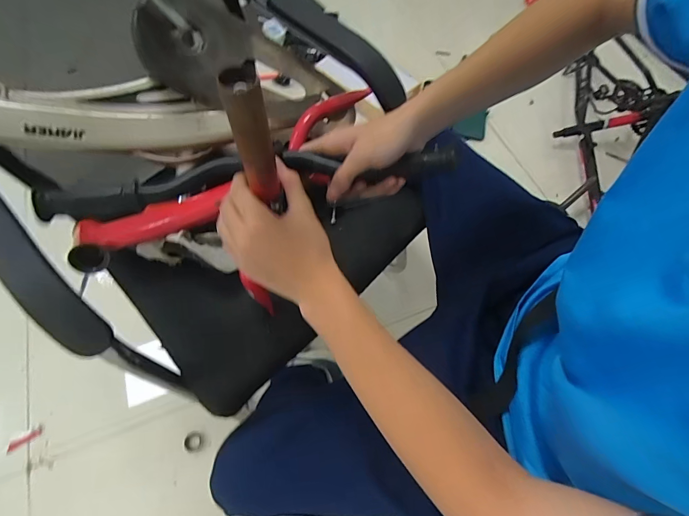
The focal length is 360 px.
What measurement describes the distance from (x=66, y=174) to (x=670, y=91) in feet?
5.32

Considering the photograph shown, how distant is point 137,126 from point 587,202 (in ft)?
4.04

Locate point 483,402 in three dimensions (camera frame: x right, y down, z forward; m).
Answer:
(0.165, 0.171, 0.428)

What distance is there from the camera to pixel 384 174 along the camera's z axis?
38.0 cm

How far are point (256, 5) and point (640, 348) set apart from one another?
28.05 inches

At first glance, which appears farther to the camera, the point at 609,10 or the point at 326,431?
the point at 326,431

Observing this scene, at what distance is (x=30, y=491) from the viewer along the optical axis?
865 millimetres

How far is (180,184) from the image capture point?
0.37 meters

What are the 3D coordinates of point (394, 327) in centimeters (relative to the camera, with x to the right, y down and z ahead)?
(14.2, 19.7, 102.1)

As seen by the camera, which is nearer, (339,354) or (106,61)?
(339,354)

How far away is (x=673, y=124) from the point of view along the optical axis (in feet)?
0.89

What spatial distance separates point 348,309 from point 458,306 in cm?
24.5

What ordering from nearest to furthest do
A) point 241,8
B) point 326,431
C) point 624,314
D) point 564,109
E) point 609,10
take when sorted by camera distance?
point 624,314
point 609,10
point 326,431
point 241,8
point 564,109

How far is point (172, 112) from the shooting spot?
1.742 feet

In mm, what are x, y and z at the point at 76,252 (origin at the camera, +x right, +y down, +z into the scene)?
(-367, -7, 495)

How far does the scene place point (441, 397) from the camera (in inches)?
12.09

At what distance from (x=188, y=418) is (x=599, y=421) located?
0.91 m

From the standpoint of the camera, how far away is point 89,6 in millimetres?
464

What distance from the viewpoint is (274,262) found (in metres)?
0.33

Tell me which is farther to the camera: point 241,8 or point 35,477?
point 35,477

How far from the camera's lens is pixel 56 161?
525 millimetres

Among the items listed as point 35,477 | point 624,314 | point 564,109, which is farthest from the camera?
point 564,109

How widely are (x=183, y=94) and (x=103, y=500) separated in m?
0.94
